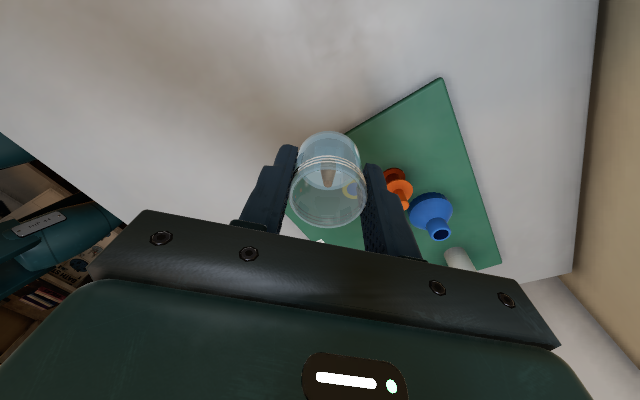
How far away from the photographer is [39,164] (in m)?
1.241

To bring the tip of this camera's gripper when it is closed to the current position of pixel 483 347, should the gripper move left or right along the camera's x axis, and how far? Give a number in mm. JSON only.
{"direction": "right", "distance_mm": 31}

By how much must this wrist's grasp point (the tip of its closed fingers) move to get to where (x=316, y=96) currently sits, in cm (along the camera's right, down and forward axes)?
(-0.9, -8.0, 8.1)

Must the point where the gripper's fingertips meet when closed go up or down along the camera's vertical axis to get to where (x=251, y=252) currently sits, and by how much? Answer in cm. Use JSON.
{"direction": "down", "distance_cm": 3.3}

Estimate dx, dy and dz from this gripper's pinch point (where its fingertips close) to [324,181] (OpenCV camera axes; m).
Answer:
(-0.003, 0.009, -0.013)

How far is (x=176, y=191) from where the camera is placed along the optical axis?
309 mm

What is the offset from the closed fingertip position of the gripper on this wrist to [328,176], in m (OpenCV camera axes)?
(-0.001, 0.006, -0.011)

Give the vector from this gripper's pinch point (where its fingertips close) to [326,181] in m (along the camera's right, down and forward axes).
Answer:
(-0.002, 0.009, -0.013)

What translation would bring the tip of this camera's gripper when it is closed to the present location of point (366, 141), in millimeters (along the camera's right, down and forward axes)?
(43, -41, 98)

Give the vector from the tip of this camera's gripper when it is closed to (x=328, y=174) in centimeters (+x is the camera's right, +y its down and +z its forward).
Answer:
(-0.1, 0.5, -1.0)

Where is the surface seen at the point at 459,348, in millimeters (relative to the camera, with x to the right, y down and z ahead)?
(30, 32, 52)

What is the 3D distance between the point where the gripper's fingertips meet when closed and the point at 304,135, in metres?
0.118

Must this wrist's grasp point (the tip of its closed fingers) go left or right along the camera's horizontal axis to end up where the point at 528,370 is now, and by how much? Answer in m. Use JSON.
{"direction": "right", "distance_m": 0.039}

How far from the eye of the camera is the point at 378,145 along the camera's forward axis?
0.826 feet

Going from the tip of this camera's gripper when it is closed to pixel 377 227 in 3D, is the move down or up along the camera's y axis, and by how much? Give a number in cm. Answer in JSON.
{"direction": "down", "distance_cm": 3.2}

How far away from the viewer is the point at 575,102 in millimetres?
227

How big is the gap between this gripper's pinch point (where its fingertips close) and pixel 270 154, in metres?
0.139
